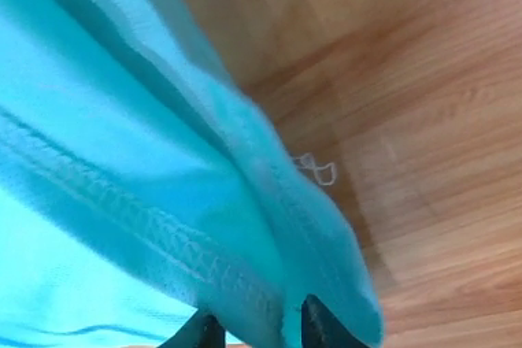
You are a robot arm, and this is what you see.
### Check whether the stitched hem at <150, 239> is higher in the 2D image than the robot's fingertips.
Yes

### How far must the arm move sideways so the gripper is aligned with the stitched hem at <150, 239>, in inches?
Left by 1.2 in

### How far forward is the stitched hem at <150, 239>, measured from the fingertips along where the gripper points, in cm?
1.0 cm

